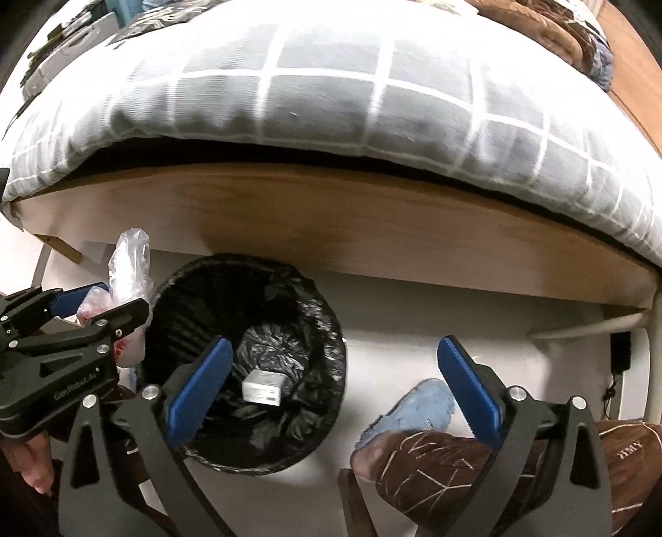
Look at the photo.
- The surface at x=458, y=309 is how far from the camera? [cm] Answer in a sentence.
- From where the picture was taken, the surface at x=458, y=309 is about 55.5 centimetres away.
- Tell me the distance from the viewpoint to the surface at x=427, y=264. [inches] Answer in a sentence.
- Relative to the camera, the surface at x=427, y=264 sits at a depth of 10.2 inches.
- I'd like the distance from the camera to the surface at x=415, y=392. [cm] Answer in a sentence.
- In this image, the depth of the surface at x=415, y=392 is roughly 46.4 centimetres.
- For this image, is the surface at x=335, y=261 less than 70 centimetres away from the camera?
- Yes.
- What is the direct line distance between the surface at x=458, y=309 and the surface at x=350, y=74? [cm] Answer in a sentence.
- A string stretched from the surface at x=458, y=309 to the surface at x=350, y=74 would measure 57.6 centimetres.
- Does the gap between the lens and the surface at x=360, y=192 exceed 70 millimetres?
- Yes.
